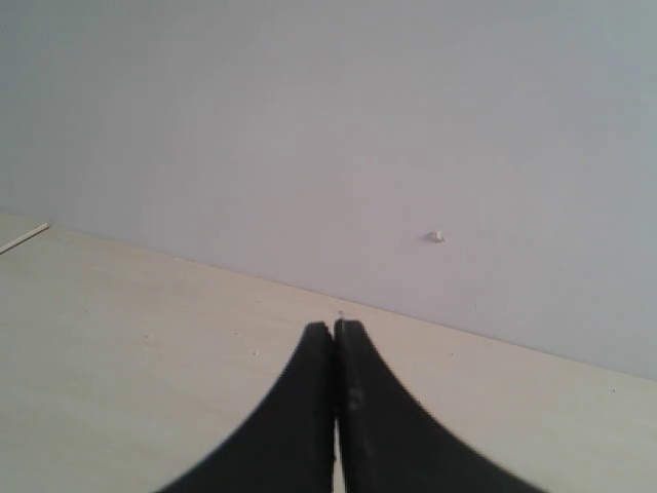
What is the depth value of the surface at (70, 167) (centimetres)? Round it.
Around 69 cm.
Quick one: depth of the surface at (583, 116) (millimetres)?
The camera is 571 mm from the surface at (583, 116).
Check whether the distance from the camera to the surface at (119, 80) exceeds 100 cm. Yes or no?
no
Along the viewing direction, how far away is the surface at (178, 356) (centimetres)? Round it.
About 52 cm from the camera.
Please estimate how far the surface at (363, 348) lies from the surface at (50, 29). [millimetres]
I'd say 658 mm.
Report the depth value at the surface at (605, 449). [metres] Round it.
Somewhere near 0.55 m.
